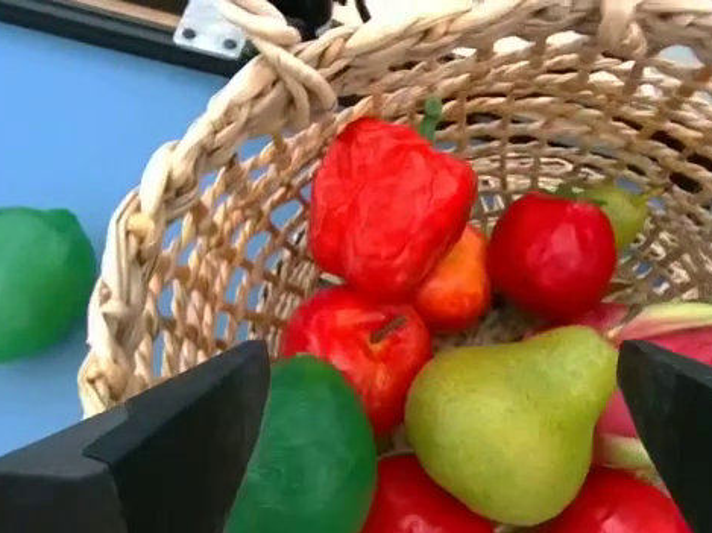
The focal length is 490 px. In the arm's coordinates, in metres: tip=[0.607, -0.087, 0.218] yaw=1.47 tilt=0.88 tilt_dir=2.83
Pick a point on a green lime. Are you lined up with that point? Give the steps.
Green lime: at (305, 454)
Where the gripper would land, going straight down: (365, 443)
Gap right in the image ~ -0.023 m
Gap up in the image ~ -0.006 m
Image right, in the arm's axes = (cos(yaw), sin(yaw)) = (cos(1.47), sin(1.47)) = (0.101, 0.995)
Image up, in the arm's axes = (-sin(yaw), cos(yaw)) = (-0.995, 0.101)
Move = gap right * image right + gap up * image up = -0.023 * (0.101, 0.995) + (-0.006) * (-0.995, 0.101) = (0.004, -0.023) m
Target = tip + move = (0.607, -0.087) + (0.004, -0.023) = (0.611, -0.110) m
Distance to move = sqrt(0.004**2 + (-0.023)**2) = 0.023 m
Lined up (within 0.02 m)? 0.023 >= 0.02, so no
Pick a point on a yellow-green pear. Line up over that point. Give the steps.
Yellow-green pear: at (507, 418)
Where the gripper would land, going straight down: (365, 443)
Gap right in the image ~ 0.053 m
Gap up in the image ~ 0.009 m
Image right, in the arm's axes = (cos(yaw), sin(yaw)) = (cos(1.47), sin(1.47)) = (0.101, 0.995)
Image up, in the arm's axes = (-sin(yaw), cos(yaw)) = (-0.995, 0.101)
Move = gap right * image right + gap up * image up = 0.053 * (0.101, 0.995) + 0.009 * (-0.995, 0.101) = (-0.004, 0.054) m
Target = tip + move = (0.607, -0.087) + (-0.004, 0.054) = (0.603, -0.033) m
Distance to move = sqrt((-0.004)**2 + 0.054**2) = 0.054 m
Lined up to begin with (within 0.02 m)? 0.054 >= 0.02, so no
